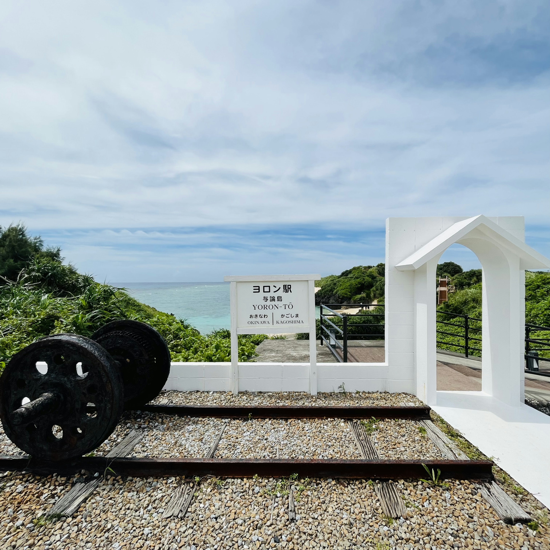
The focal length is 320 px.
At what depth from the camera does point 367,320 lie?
18.2 meters

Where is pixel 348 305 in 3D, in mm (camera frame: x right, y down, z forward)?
(1623, 673, 7004)

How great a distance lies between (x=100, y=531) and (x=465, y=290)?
64.9 feet

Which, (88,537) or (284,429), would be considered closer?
(88,537)

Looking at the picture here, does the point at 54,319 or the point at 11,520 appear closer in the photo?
the point at 11,520

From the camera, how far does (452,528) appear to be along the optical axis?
7.70 ft

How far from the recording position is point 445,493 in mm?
2701

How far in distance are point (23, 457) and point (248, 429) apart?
228cm

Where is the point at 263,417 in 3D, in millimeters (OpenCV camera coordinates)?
(-147, 1859, 4129)

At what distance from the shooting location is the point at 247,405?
173 inches

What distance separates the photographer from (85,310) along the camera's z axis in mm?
7109

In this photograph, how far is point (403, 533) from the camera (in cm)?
230

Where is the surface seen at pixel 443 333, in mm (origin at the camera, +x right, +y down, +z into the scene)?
(3492, 1200, 6547)

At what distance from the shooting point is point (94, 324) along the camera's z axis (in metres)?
6.73

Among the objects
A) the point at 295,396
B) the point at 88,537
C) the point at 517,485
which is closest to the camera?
the point at 88,537

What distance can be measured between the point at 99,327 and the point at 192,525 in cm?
514

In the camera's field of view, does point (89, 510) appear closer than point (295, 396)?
Yes

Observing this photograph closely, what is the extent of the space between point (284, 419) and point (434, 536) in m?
2.07

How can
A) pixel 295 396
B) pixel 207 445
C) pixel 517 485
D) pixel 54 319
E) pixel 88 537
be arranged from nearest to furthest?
pixel 88 537 < pixel 517 485 < pixel 207 445 < pixel 295 396 < pixel 54 319

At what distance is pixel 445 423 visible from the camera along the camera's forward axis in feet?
13.0

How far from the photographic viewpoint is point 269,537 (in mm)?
2301

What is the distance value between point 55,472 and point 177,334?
5328 mm

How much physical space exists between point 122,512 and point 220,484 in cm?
80
